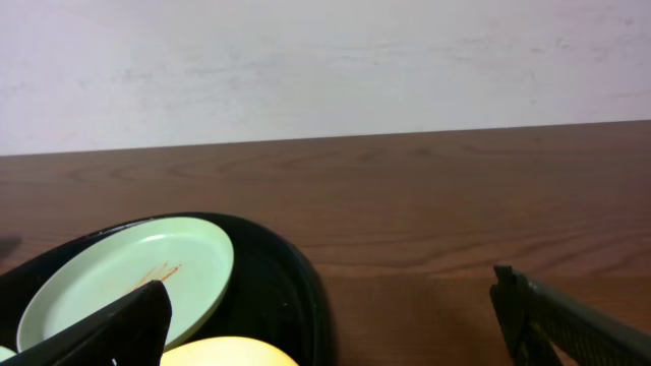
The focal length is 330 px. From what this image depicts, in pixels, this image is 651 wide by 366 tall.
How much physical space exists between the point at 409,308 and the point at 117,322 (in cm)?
26.0

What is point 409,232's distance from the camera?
377mm

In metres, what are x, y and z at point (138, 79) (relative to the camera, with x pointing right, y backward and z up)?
(-0.325, -0.580, 0.180)

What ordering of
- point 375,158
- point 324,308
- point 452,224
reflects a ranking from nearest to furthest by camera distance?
point 324,308 → point 452,224 → point 375,158

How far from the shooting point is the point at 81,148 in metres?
0.664

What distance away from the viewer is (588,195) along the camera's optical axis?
40.4cm

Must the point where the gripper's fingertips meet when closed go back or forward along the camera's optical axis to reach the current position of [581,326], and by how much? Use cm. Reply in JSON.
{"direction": "back", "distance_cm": 3.1}

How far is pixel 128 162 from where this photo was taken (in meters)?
0.620

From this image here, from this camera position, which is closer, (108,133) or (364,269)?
(364,269)

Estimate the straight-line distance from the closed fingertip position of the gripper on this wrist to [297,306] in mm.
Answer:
217

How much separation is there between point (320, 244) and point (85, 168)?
1.688ft

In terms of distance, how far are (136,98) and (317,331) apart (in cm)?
54.4

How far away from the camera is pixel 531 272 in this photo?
30.9cm

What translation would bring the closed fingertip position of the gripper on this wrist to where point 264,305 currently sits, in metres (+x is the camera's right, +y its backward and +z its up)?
(-0.052, -0.207, -0.079)

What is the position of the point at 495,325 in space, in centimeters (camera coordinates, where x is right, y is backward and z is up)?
(14.1, -26.6, -11.7)

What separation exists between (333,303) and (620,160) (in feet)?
1.558

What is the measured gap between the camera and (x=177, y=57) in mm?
556

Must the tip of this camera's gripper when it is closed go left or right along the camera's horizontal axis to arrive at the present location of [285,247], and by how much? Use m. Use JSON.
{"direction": "left", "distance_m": 0.040}

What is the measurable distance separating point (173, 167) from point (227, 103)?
14.9cm

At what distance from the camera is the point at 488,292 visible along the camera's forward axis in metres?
0.295

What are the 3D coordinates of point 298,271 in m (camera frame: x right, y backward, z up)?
(-0.024, -0.325, -0.089)

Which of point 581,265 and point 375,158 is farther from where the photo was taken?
point 375,158

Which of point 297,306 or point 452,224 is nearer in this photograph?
point 297,306

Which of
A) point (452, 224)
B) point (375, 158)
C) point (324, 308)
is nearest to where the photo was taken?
point (324, 308)

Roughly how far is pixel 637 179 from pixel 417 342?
39.3 cm

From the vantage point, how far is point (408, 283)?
31.2 cm

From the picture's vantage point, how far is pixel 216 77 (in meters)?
0.571
